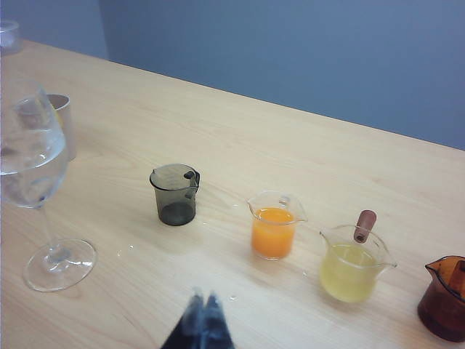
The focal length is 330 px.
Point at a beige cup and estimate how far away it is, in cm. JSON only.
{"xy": [60, 102], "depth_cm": 53.2}
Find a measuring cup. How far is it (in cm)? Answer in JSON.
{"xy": [175, 182], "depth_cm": 44.4}
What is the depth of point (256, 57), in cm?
180.9
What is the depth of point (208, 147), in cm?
59.6
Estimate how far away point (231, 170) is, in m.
0.539
